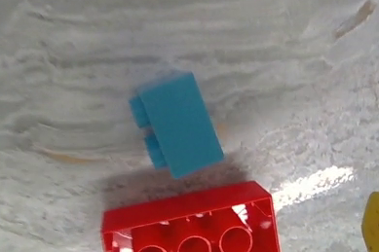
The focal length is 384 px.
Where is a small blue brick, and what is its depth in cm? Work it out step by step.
Pixel: (177, 124)
Opposite edges: (158, 81), (194, 171)
Size in the image = √((194 - 158)² + (171 - 81)²) = 97 px
Real size ≈ 3.3 cm
Distance = focal length × real size / size in the image = 384 × 3.3 / 97 = 13.1 cm
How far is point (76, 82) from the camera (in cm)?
15.4
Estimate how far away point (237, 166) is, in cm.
16.3
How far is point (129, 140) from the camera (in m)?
0.16
